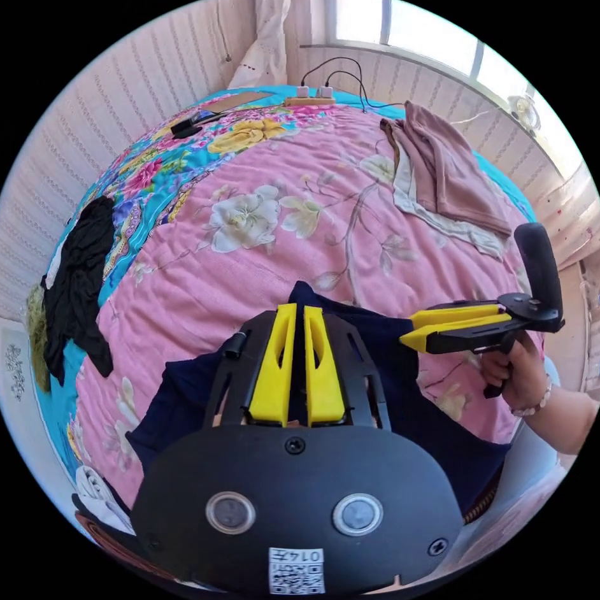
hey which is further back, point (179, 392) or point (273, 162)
My answer is point (273, 162).
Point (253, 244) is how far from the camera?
211 millimetres or so.
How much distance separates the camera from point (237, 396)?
Depth: 63 millimetres.
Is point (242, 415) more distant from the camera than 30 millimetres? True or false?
True
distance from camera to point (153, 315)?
Close to 190 millimetres.
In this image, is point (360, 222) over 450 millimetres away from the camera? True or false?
False
